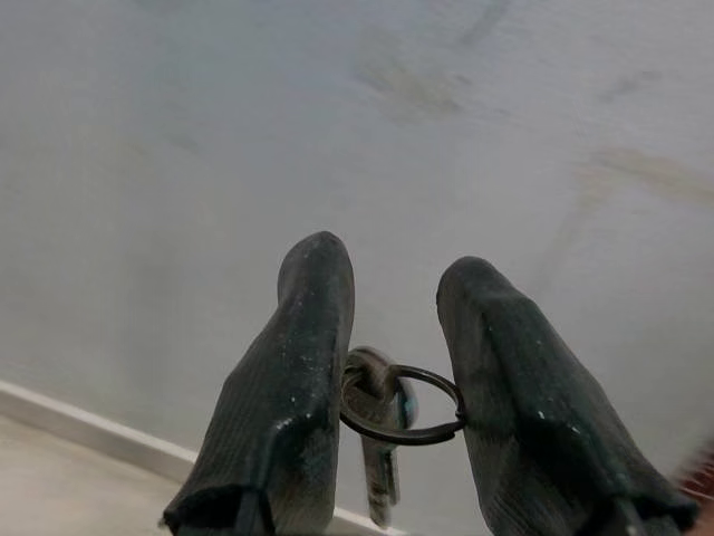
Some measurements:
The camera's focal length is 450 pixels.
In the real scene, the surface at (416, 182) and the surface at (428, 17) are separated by seven inches, point to point.
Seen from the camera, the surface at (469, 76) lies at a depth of eighteen inches.
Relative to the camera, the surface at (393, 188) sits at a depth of twenty-one inches.
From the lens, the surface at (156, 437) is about thirty-one inches away.
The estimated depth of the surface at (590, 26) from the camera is seventeen inches.
